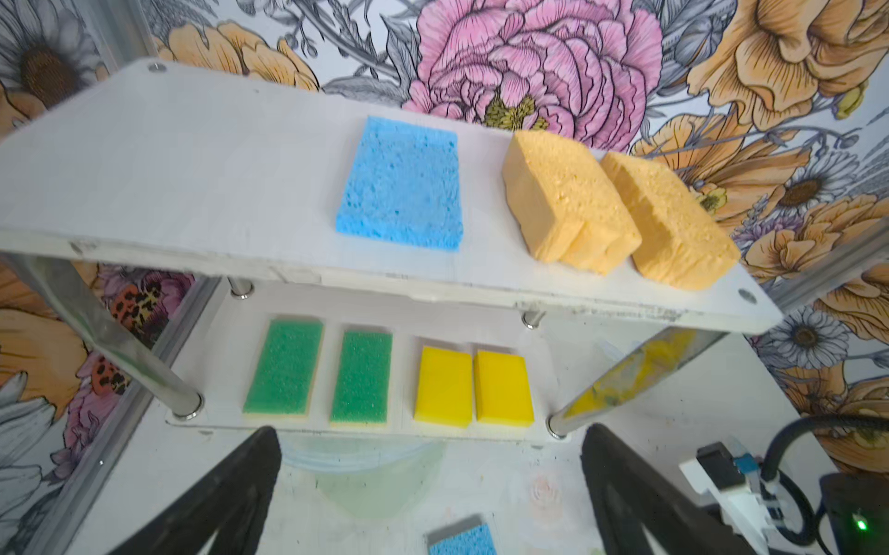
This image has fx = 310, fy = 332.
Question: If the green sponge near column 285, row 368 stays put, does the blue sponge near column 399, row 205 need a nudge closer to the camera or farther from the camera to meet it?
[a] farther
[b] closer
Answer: [a] farther

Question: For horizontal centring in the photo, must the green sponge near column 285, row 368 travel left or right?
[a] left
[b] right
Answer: [b] right

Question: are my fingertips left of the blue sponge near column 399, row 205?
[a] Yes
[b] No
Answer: [b] No

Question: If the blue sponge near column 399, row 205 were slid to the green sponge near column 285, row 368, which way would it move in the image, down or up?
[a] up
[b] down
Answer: [b] down

